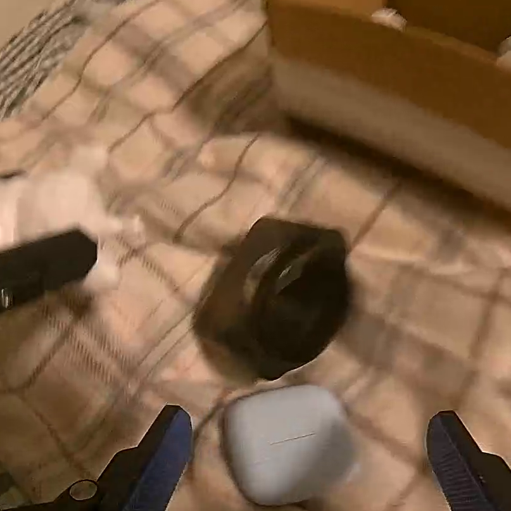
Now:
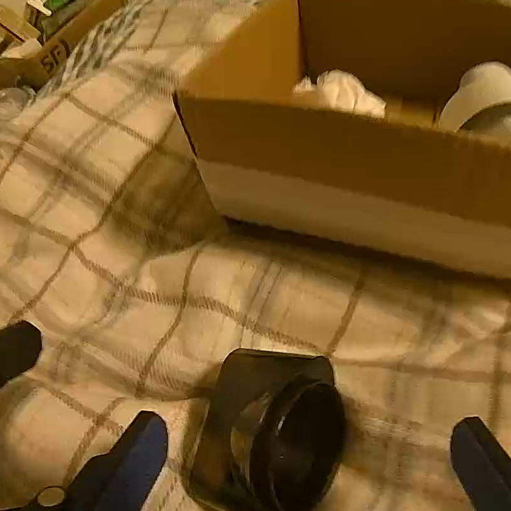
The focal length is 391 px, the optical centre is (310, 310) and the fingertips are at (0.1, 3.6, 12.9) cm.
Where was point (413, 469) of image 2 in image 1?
[397, 354]
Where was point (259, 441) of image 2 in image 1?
[264, 283]
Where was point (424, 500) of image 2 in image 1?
[400, 385]
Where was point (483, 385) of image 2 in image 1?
[478, 300]
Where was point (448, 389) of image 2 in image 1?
[446, 295]
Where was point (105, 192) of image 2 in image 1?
[185, 79]
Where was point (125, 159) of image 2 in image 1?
[209, 55]
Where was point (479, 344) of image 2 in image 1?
[485, 270]
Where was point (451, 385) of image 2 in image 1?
[449, 293]
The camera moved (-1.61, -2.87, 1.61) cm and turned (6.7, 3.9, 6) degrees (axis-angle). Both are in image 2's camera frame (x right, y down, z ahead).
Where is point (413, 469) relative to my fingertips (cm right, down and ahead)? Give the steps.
Same point in image 1: (397, 354)
Lens distortion: too large to triangulate
Depth ≈ 15.4 cm
Right of the camera ≈ 4.4 cm
Down from the camera ≈ 6.8 cm
Offset = (right, down, depth) - fingertips = (4.4, 6.8, 15.4) - (0.1, 3.6, 12.9) = (4.3, 3.2, 2.5) cm
Is that point where the fingertips would close? no
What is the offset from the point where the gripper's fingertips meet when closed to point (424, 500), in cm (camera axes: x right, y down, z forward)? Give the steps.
Same point in image 1: (400, 385)
Lens distortion: too large to triangulate
Depth ≈ 14.6 cm
Right of the camera ≈ 4.8 cm
Down from the camera ≈ 8.0 cm
Offset = (right, down, depth) - fingertips = (4.8, 8.0, 14.6) - (0.1, 3.6, 12.9) = (4.7, 4.4, 1.7) cm
Is that point where the fingertips would close? no
